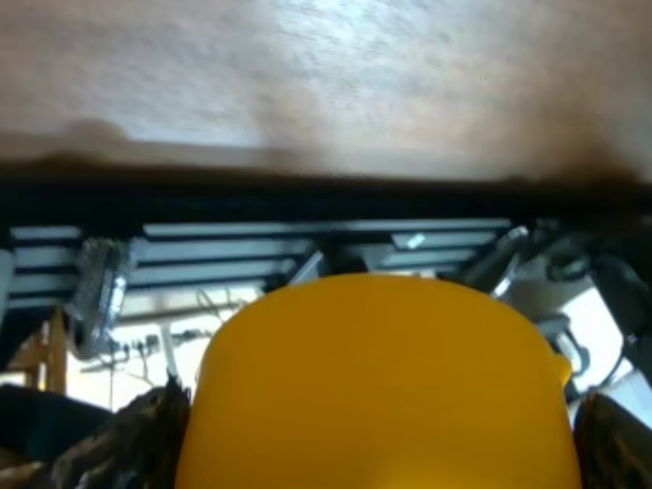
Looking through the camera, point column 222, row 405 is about 0.085 meters away.
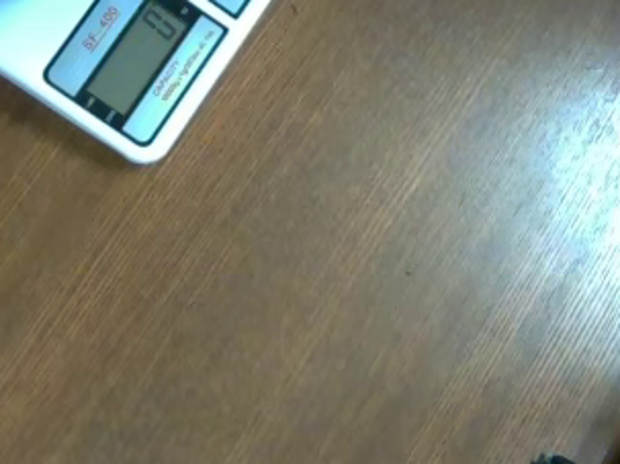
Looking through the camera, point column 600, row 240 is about 0.340 meters away.
